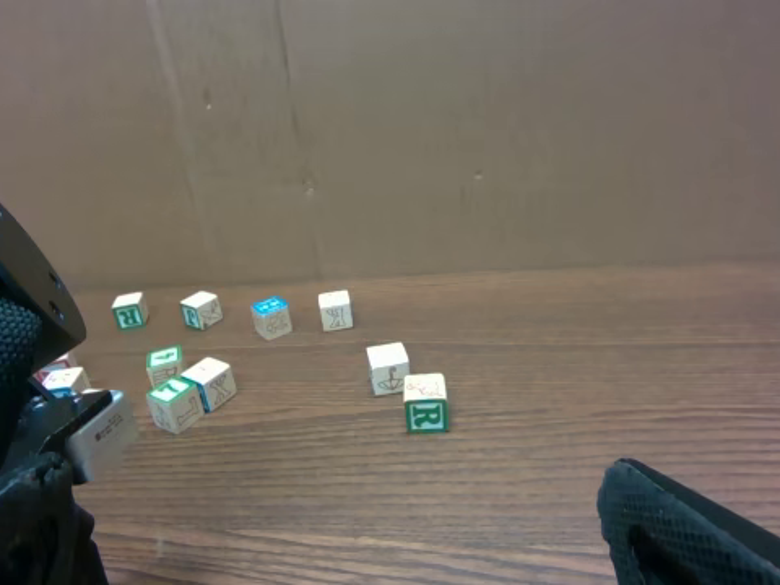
If the blue-marked cube located at (273, 324) slides right in the image, does the sideways gap between it and the teal-lettered cube located at (424, 384) get smaller?
Answer:
yes
If the blue-marked cube located at (273, 324) is pushed straight away from the teal-lettered cube located at (424, 384), which way does the blue-marked cube located at (273, 324) slide in the image, right or left?
Answer:
left
